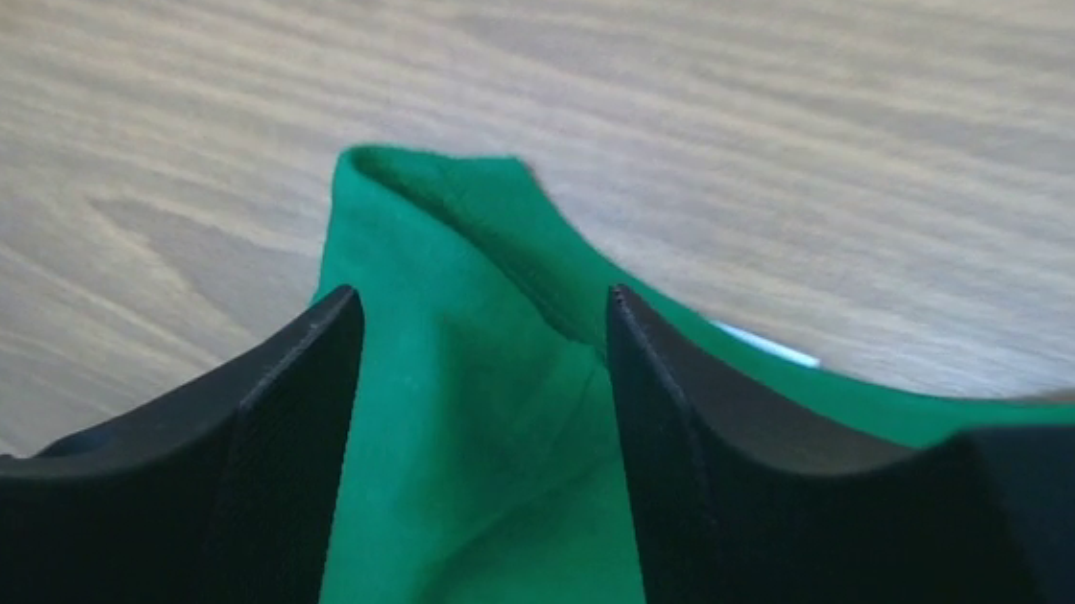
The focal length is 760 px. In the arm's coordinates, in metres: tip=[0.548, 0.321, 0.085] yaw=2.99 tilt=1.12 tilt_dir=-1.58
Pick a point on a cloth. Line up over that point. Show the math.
Cloth: pixel (480, 545)
Spot straight below the gripper: (547, 324)
Gap right in the picture ~ -0.021 m
Gap up in the picture ~ -0.058 m
Picture right, in the arm's axes = (cos(yaw), sin(yaw)) = (cos(2.99), sin(2.99)) = (-0.989, 0.151)
Picture up, in the arm's axes = (-sin(yaw), cos(yaw)) = (-0.151, -0.989)
Move = gap right * picture right + gap up * picture up = -0.021 * (-0.989, 0.151) + (-0.058) * (-0.151, -0.989) = (0.030, 0.054) m
Goal = tip + move = (0.548, 0.321) + (0.030, 0.054) = (0.578, 0.375) m
Distance to move = sqrt(0.030**2 + 0.054**2) = 0.062 m
Lined up before moving (within 0.02 m)? 0.062 >= 0.02, so no
